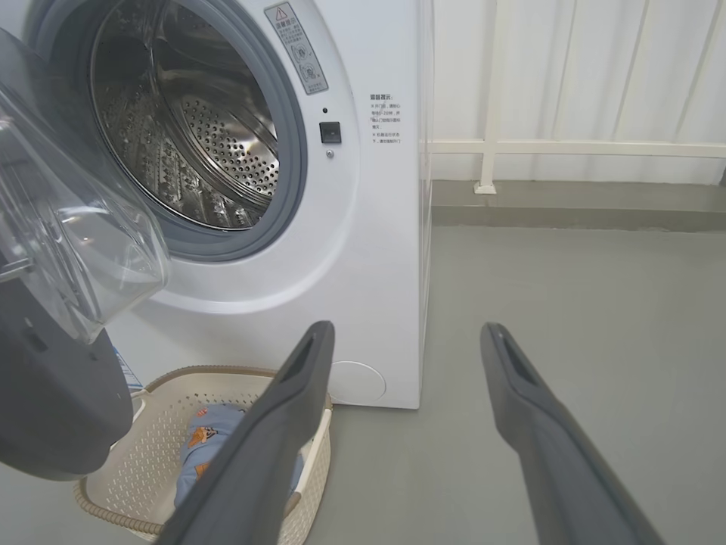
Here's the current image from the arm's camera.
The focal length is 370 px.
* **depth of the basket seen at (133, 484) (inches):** 19.6
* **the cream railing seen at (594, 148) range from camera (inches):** 39.2
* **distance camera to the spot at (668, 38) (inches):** 34.3
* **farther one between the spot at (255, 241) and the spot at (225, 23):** spot at (255, 241)
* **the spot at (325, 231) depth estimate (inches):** 17.6
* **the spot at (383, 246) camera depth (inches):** 16.7
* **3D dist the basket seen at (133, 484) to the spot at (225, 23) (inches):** 21.5
